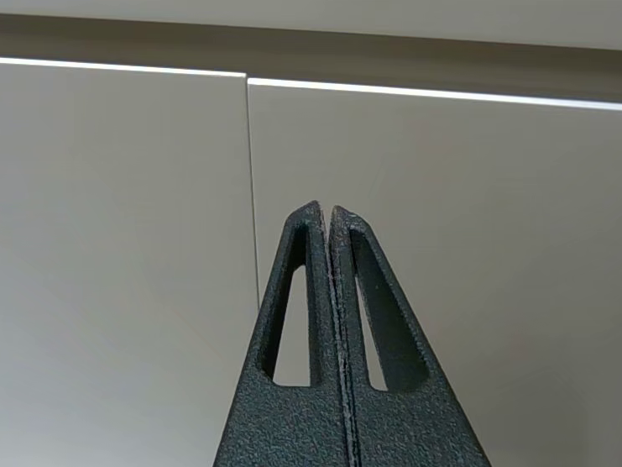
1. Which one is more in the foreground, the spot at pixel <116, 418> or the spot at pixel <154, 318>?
the spot at pixel <154, 318>
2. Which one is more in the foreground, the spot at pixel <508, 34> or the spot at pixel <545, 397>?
the spot at pixel <508, 34>
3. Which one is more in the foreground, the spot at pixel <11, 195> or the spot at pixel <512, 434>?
the spot at pixel <11, 195>
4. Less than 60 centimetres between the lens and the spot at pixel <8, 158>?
yes
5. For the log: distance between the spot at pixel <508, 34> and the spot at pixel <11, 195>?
approximately 28.3 centimetres
